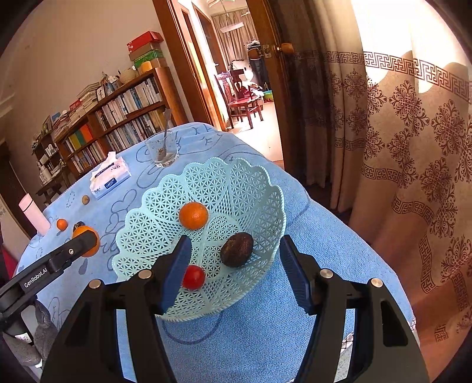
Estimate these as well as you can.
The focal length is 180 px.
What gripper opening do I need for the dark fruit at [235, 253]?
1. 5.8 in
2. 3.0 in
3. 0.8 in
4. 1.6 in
4
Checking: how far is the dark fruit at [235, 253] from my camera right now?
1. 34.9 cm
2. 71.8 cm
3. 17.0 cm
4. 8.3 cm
3
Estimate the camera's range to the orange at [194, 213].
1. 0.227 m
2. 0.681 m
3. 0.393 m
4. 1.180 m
1
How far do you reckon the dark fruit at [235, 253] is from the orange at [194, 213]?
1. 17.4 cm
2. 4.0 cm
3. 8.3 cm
3
